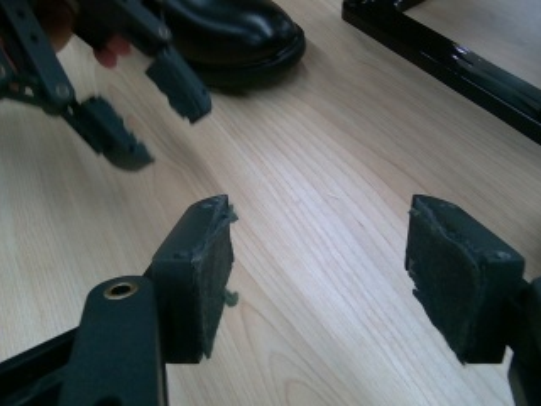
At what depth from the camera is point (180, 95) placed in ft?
0.689

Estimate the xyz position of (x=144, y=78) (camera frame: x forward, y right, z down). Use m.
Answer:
(0.325, -0.109, -0.108)

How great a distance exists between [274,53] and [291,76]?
0.036 metres

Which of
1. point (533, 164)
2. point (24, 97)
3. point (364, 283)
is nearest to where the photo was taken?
point (24, 97)

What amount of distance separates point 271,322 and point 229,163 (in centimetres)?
11.4

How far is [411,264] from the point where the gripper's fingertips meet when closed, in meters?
0.030

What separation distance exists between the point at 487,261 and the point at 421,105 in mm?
220

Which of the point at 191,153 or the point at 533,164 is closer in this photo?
the point at 533,164

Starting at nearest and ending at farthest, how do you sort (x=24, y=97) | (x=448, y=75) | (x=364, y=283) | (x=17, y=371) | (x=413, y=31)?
(x=17, y=371), (x=24, y=97), (x=364, y=283), (x=448, y=75), (x=413, y=31)

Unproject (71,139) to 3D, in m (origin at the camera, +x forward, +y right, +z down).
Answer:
(0.295, -0.155, -0.050)

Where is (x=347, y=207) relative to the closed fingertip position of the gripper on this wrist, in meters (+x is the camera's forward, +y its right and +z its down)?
(0.110, 0.032, -0.004)

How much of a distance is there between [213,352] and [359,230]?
0.103 metres

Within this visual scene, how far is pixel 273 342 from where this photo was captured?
185 millimetres

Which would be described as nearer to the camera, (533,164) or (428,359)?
(428,359)

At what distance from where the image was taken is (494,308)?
0.068 metres

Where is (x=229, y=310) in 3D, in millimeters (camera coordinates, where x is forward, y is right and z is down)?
(199, -22, 58)

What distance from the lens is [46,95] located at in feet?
0.523

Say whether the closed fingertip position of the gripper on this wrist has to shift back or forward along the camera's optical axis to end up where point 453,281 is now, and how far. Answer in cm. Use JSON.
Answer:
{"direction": "back", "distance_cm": 3.7}

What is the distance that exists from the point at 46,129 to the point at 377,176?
0.265 meters

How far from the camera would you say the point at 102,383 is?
5.2 centimetres

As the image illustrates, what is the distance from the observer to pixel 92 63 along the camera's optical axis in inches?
13.77

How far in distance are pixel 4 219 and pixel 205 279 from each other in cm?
25.0

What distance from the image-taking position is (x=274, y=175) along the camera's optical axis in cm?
24.4

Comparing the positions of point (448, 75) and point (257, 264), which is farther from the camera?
point (448, 75)

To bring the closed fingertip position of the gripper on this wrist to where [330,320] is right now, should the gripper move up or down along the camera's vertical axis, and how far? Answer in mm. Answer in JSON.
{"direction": "down", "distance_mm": 54}

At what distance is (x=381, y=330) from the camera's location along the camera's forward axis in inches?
7.08

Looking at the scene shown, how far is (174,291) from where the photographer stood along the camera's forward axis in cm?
7.2
